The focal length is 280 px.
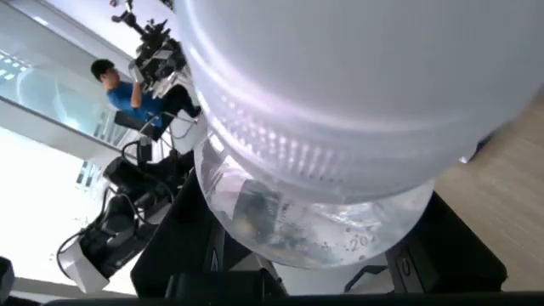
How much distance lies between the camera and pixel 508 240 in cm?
42.6

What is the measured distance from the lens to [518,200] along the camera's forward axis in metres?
0.440

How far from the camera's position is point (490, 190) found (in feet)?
1.554

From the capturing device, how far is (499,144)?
0.497m

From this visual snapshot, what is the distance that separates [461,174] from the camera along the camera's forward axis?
0.520 m

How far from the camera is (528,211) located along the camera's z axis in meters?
0.425

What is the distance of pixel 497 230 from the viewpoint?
0.441 metres

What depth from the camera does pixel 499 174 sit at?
475 millimetres

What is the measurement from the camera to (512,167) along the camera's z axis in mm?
466
